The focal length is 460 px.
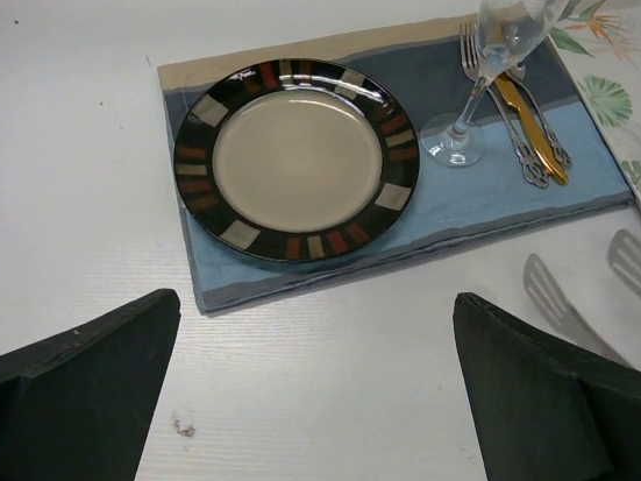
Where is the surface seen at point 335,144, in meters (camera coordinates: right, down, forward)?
(0.015, -0.090, 0.433)

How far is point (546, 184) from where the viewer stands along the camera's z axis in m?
0.43

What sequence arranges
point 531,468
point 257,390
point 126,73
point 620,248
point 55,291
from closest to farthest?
point 531,468, point 257,390, point 55,291, point 620,248, point 126,73

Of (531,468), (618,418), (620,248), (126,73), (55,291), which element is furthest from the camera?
(126,73)

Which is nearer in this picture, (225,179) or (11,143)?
(225,179)

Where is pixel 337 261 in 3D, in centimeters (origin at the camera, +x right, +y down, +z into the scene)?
(1.5, 1.8, 38.3)

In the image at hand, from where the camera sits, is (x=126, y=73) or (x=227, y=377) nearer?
(x=227, y=377)

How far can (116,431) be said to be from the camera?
4.29 inches

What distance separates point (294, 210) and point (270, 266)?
5.6 centimetres

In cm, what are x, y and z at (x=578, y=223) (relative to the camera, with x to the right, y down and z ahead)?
(24.2, -1.6, 41.8)

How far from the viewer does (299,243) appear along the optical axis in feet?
1.24

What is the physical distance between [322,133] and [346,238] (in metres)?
0.12

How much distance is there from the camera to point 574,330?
0.37m

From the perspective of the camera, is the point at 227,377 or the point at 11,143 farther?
the point at 11,143

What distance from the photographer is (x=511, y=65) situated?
0.34m

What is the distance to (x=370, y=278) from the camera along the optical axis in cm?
38.9

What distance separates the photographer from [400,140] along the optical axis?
1.393 feet

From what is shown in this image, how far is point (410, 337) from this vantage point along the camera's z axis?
36.8cm

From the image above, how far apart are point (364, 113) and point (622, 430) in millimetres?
411

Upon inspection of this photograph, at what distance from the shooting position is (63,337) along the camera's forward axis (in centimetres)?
10.2

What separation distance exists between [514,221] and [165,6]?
44.6 cm

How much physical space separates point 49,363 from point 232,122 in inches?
14.85

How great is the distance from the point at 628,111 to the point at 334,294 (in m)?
0.37
